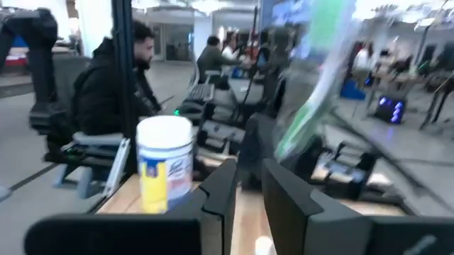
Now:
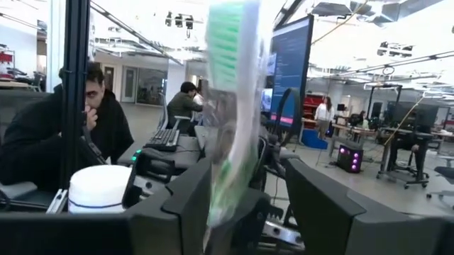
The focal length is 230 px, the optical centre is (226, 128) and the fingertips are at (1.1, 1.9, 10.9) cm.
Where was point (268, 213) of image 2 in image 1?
[321, 152]
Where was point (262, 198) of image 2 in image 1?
[317, 139]
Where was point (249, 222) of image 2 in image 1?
[306, 158]
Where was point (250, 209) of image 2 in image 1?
[308, 147]
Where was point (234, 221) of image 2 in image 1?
[299, 155]
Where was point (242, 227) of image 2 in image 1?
[302, 160]
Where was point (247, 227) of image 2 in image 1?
[304, 161]
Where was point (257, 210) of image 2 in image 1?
[313, 149]
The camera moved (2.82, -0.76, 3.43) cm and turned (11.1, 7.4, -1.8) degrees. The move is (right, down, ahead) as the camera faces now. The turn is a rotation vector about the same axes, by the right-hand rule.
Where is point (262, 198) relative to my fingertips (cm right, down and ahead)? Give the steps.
Same point in image 1: (317, 139)
Lens distortion: small
Without the rotation = (317, 139) rotated by (-11.1, -7.4, 1.8) degrees = (285, 186)
Shift in x = 285 - 262 = 23 px
Pixels from centre = 285 - 226 = 59 px
Depth = (focal length × move right - pixels from centre × move ahead) / shift = (230 × 2.82 - 59 × 3.43) / 23 = (648.6 - 202.37) / 23 = 446.23 / 23 = 19.4 cm
Right of the camera = (x - centre x) × depth / focal length = (262 - 226) × 19.4 / 230 = 3.0 cm
Down from the camera = (y - centre y) × depth / focal length = (198 - 128) × 19.4 / 230 = 5.9 cm
From the fingertips = (right, down, depth) - fingertips = (3.0, 5.9, 19.4) - (1.1, 1.9, 10.9) = (1.9, 4.0, 8.5) cm
Between the fingers? no
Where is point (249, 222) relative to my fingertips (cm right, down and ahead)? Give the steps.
Same point in image 1: (306, 158)
Lens distortion: small
Without the rotation = (306, 158) rotated by (-11.1, -7.4, 1.8) degrees = (275, 205)
Shift in x = 275 - 249 = 26 px
Pixels from centre = 275 - 226 = 49 px
Depth = (focal length × move right - pixels from centre × move ahead) / shift = (230 × 2.82 - 49 × 3.43) / 26 = (648.6 - 168.07) / 26 = 480.53 / 26 = 18.5 cm
Right of the camera = (x - centre x) × depth / focal length = (249 - 226) × 18.5 / 230 = 1.9 cm
Down from the camera = (y - centre y) × depth / focal length = (222 - 128) × 18.5 / 230 = 7.6 cm
From the fingertips = (right, down, depth) - fingertips = (1.9, 7.6, 18.5) - (1.1, 1.9, 10.9) = (0.8, 5.7, 7.6) cm
Between the fingers? no
